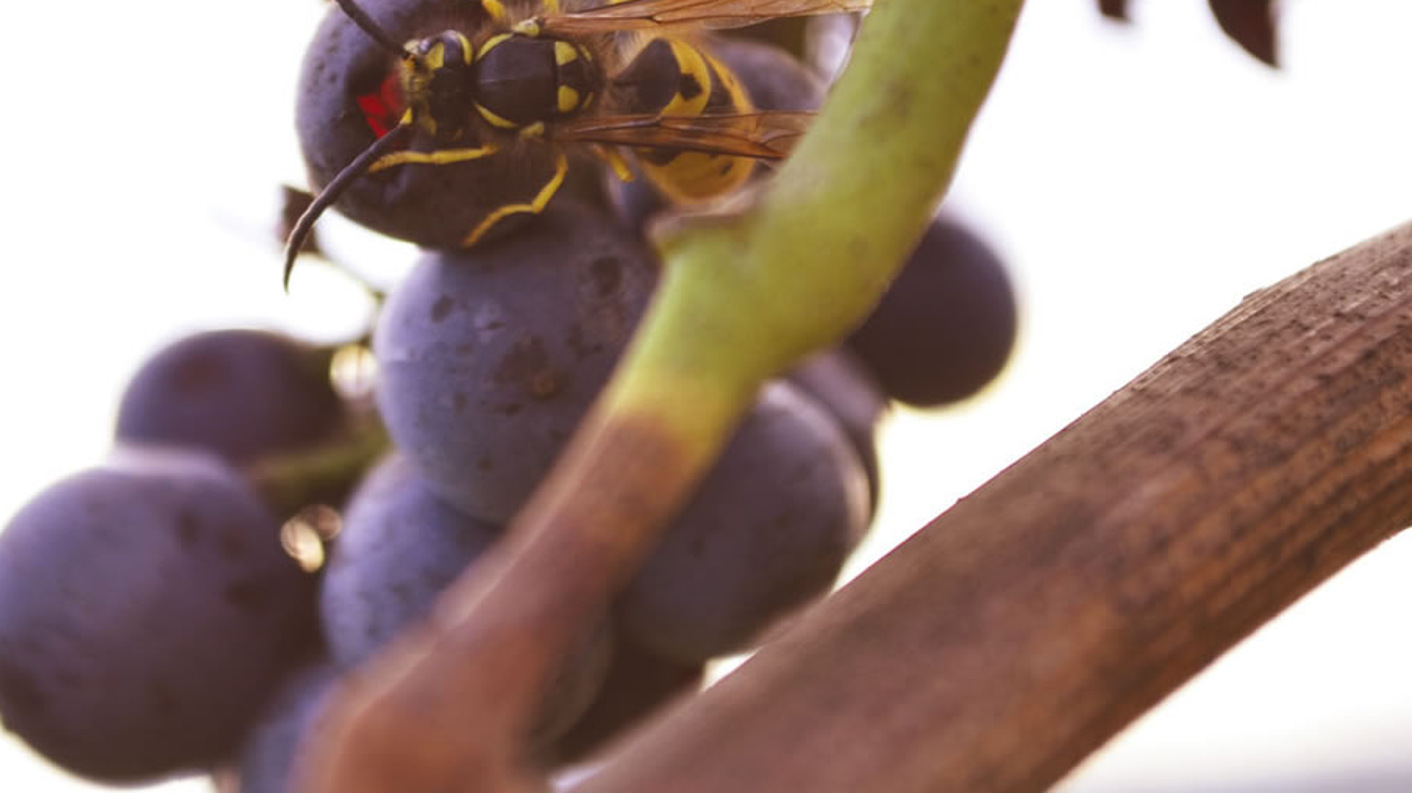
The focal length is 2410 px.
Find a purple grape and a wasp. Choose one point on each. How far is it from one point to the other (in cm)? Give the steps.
Purple grape: pixel (139, 617), depth ≈ 9.5 cm
Wasp: pixel (578, 77), depth ≈ 8.3 cm
Gap in the image plane ≈ 2.7 cm
Depth gap = 9.5 − 8.3 = 1.2 cm
Total distance = √(gap in the image plane² + depth gap²) = √(2.7² + 1.2²) = 3.0 cm
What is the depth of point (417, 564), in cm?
8.9
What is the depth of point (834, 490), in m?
0.09
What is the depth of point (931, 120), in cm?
5.7
